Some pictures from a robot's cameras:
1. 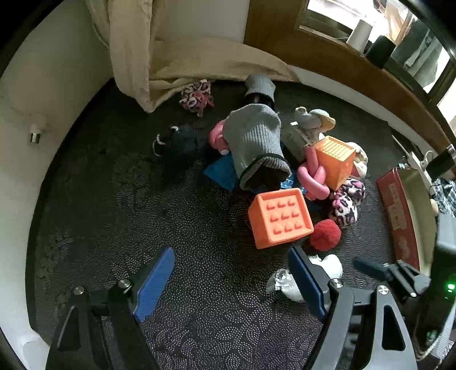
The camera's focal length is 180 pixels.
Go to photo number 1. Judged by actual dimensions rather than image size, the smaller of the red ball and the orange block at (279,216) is the red ball.
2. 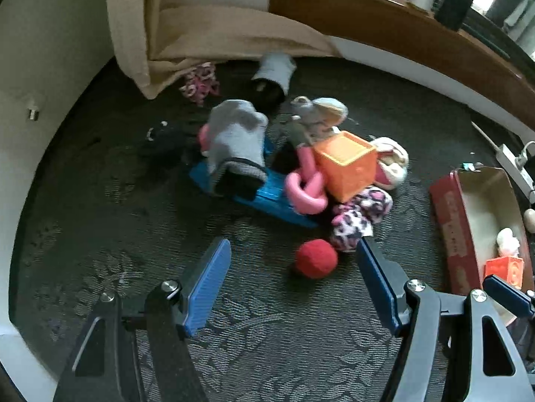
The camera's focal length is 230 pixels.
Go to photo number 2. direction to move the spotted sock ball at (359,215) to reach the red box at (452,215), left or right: right
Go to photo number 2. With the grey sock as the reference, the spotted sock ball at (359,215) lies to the right in the picture.
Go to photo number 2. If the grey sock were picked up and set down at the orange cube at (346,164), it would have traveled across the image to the right.
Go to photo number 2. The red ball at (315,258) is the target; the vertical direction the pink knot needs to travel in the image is down.
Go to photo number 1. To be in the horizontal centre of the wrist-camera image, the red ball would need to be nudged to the left.
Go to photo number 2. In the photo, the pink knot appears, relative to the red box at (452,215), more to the left.
